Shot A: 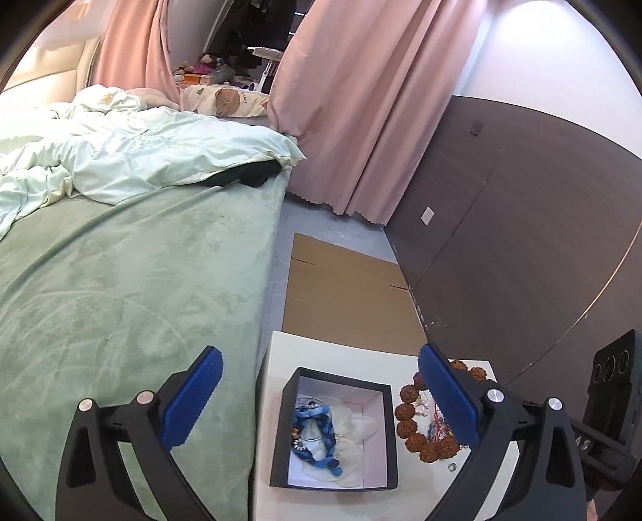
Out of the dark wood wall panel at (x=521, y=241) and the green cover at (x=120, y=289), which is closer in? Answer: Between the dark wood wall panel at (x=521, y=241) and the green cover at (x=120, y=289), the lens is nearest to the green cover.
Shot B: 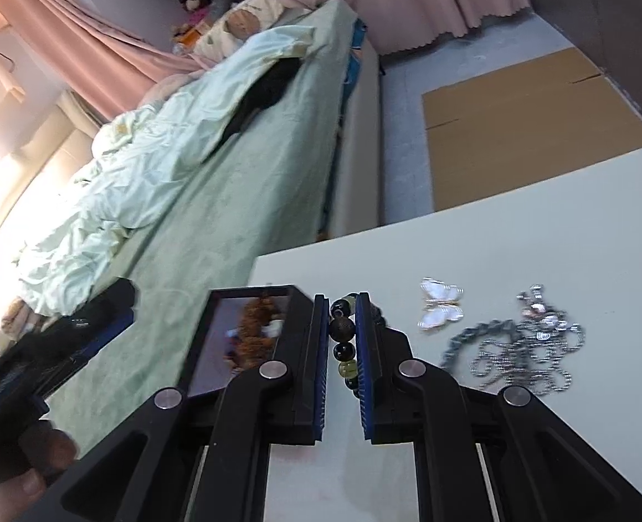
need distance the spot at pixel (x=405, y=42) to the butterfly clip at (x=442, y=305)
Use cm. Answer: The straight-line distance between the spot at pixel (x=405, y=42) and the butterfly clip at (x=442, y=305) is 155.1 centimetres.
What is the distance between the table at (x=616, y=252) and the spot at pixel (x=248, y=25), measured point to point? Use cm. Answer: The direct distance between the table at (x=616, y=252) and the spot at pixel (x=248, y=25) works out to 184.4 centimetres.
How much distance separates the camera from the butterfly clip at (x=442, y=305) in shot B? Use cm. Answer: The distance from the camera to the butterfly clip at (x=442, y=305) in shot B is 24.3 centimetres.
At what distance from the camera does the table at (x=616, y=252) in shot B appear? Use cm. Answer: The depth of the table at (x=616, y=252) in shot B is 17.4 centimetres.
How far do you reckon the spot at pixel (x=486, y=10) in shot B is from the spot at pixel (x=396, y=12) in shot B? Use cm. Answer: The estimated distance from the spot at pixel (x=396, y=12) in shot B to the spot at pixel (x=486, y=10) in shot B is 42.8 centimetres.
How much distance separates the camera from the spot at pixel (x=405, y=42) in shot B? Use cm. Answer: As far as I can tell, the spot at pixel (x=405, y=42) in shot B is 133.4 centimetres from the camera.
